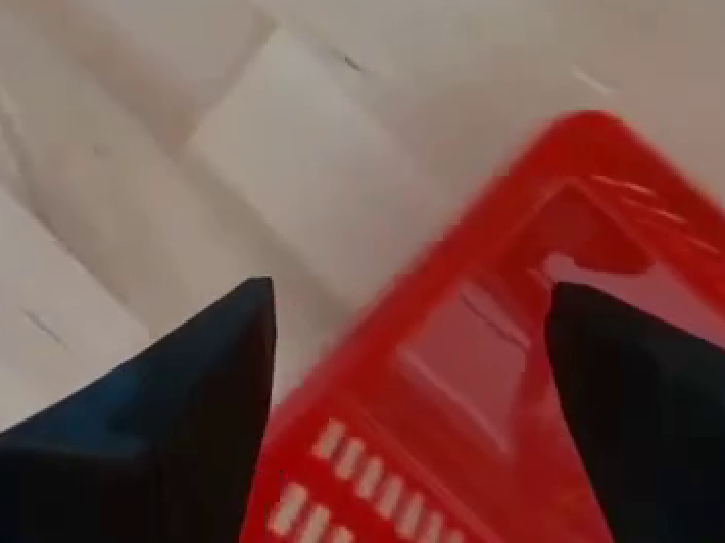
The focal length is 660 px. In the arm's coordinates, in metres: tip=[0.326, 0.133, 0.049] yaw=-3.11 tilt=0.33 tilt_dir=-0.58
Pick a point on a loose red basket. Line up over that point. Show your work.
Loose red basket: at (505, 352)
Spot straight below the gripper: (462, 225)
Offset right in the image ≈ 0.012 m
Offset up in the image ≈ -0.031 m
Image right, in the arm's axes = (cos(yaw), sin(yaw)) = (cos(-3.11), sin(-3.11)) = (-1.000, -0.032)
Image up, in the arm's axes = (-sin(yaw), cos(yaw)) = (0.032, -1.000)
Move = offset right × image right + offset up × image up = 0.012 × (-1.000, -0.032) + (-0.031) × (0.032, -1.000) = (-0.013, 0.031) m
New position = tip + move = (0.326, 0.133) + (-0.013, 0.031) = (0.313, 0.164) m
Length of the move = √((-0.013)² + 0.031²) = 0.034 m
Lined up to begin with (within 0.02 m)? 0.034 ≥ 0.02, so no
